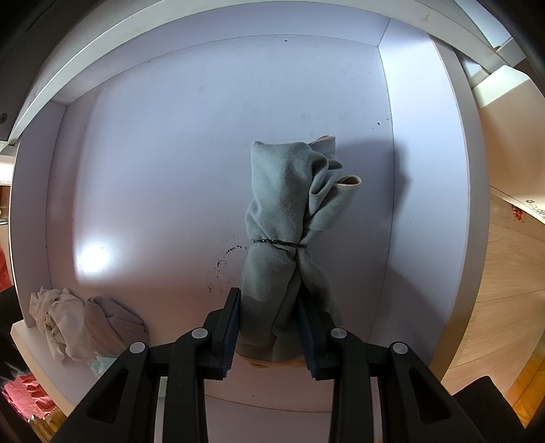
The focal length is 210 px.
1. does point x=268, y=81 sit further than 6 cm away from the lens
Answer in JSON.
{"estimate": true}
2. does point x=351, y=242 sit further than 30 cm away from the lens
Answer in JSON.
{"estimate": false}
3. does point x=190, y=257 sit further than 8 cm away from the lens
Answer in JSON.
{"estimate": true}
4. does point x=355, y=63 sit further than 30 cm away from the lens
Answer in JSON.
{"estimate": false}
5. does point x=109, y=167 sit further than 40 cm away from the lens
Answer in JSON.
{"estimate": false}
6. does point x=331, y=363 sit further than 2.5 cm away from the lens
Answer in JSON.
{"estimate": true}
